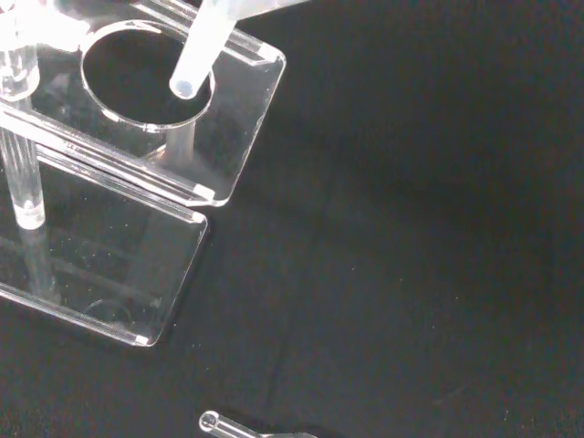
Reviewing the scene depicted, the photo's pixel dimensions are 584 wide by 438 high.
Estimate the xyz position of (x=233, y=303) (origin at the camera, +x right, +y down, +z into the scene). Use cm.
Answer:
(-4.1, 5.6, 37.0)

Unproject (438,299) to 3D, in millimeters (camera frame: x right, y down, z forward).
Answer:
(109, 61, 425)

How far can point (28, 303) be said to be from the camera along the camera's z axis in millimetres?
329

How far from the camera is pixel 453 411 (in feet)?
1.285

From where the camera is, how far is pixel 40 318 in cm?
32.8

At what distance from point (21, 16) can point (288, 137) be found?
0.270 meters

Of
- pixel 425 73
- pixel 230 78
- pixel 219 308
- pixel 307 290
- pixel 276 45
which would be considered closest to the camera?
pixel 230 78

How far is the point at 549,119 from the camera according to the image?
554mm

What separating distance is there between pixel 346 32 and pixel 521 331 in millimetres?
298

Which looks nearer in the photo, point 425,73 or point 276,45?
point 276,45

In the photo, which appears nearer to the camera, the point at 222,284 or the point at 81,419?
the point at 81,419

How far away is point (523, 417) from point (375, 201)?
0.628 ft

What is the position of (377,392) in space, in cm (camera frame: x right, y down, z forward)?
(5.6, 11.7, 37.9)

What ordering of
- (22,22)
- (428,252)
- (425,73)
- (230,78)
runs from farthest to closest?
(425,73) > (428,252) > (230,78) > (22,22)

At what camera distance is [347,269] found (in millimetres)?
409

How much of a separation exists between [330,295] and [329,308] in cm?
1.0

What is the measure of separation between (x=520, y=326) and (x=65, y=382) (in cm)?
33.0

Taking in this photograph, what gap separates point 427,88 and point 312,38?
116 mm

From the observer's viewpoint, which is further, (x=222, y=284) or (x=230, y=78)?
(x=222, y=284)

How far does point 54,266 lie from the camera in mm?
341

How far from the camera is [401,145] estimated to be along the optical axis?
1.564 feet

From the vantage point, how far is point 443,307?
0.424m

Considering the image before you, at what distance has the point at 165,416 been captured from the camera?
12.93 inches
